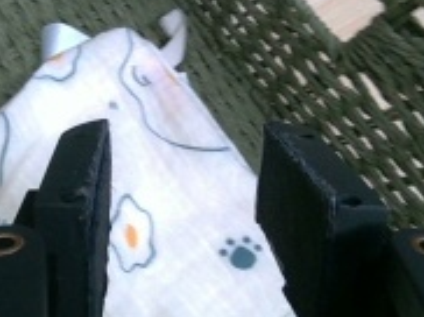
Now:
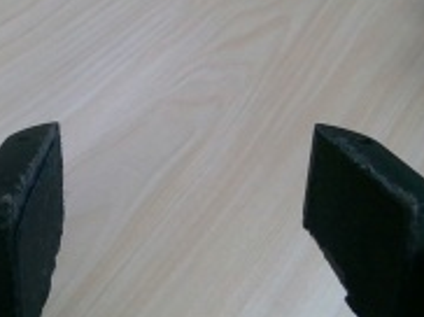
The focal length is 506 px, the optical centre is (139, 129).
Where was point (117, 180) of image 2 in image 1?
hidden
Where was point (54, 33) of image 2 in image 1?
out of view
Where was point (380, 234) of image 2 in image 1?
on the gripper
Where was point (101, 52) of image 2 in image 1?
out of view
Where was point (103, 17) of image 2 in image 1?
out of view
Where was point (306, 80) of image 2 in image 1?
out of view
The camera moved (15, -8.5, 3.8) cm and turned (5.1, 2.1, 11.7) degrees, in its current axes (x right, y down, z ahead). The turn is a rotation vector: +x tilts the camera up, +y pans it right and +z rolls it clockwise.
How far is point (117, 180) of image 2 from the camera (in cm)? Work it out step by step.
In image 1: hidden, so can't triangulate
Depth by eye ≈ 28.3 cm
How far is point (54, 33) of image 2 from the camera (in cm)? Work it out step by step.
In image 1: out of view, so can't triangulate
Depth by eye ≈ 32.5 cm
